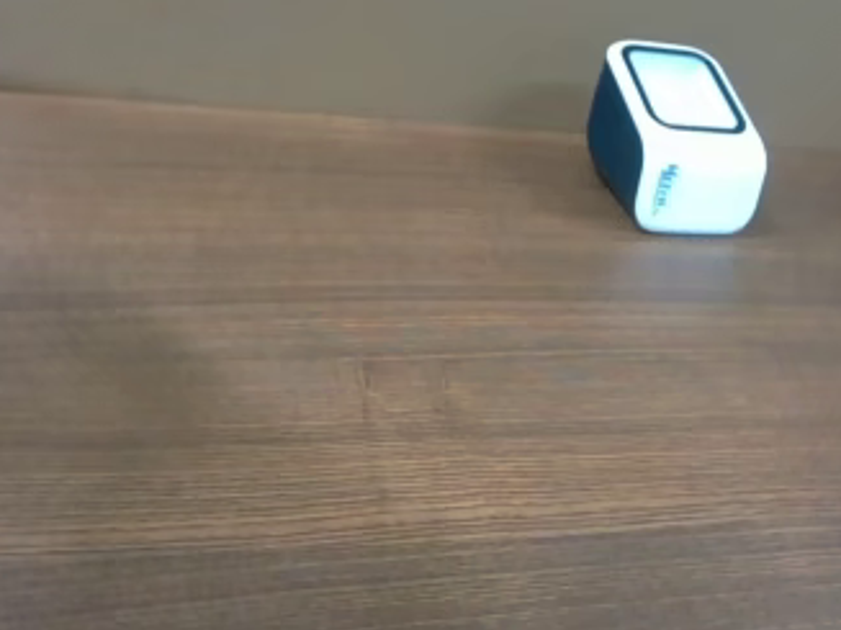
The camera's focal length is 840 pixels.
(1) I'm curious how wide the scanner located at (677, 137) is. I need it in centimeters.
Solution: Just about 11.3 cm.
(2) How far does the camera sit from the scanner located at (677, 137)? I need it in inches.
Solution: About 20.1 in from the camera.
